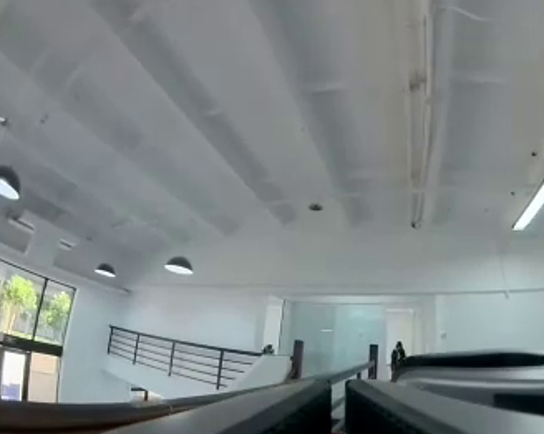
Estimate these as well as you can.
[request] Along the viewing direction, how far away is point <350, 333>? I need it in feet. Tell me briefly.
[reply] Maybe 17 feet.
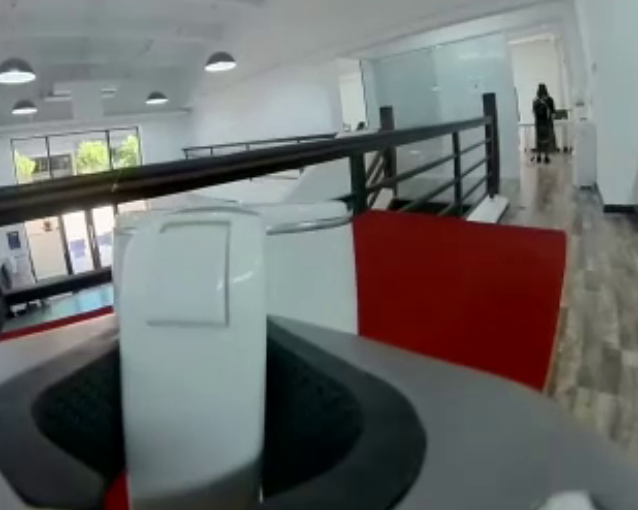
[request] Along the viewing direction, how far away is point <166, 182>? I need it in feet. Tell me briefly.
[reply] Maybe 2 feet.
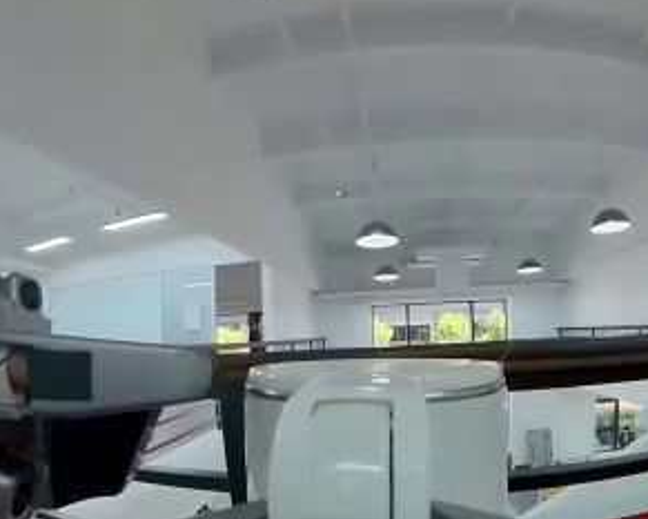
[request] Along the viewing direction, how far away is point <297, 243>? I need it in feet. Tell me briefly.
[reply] Maybe 21 feet.
